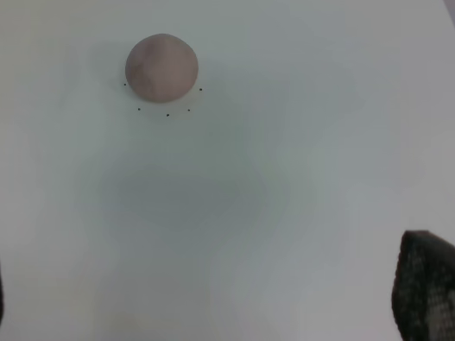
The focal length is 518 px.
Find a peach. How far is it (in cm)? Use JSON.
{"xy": [162, 65], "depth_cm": 47.5}
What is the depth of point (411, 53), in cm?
54.0
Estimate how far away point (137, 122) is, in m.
0.49
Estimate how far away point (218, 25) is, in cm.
58.2
